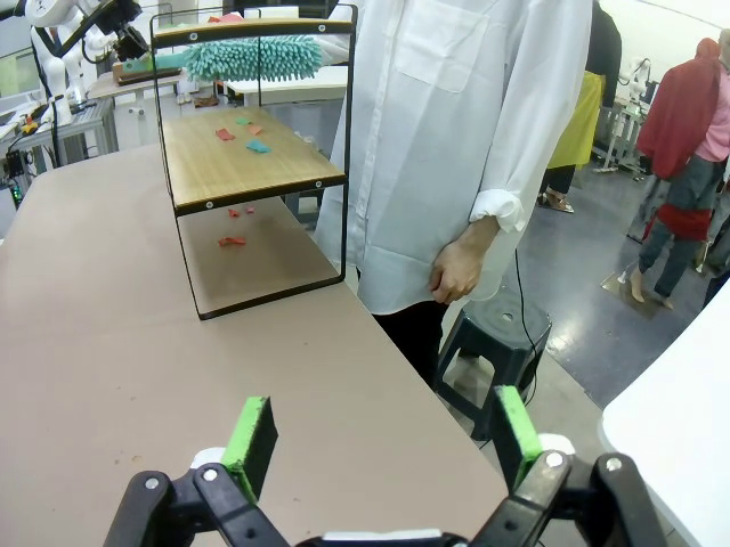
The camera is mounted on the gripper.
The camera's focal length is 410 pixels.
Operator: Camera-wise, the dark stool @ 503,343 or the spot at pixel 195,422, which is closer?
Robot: the spot at pixel 195,422
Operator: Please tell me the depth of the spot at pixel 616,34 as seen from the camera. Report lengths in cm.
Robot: 207 cm
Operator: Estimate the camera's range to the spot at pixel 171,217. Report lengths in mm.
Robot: 702 mm
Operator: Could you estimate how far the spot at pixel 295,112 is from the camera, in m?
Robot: 4.10 m
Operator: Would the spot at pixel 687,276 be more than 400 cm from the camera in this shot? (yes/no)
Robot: no
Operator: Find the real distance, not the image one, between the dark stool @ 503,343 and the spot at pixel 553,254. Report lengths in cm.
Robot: 147 cm
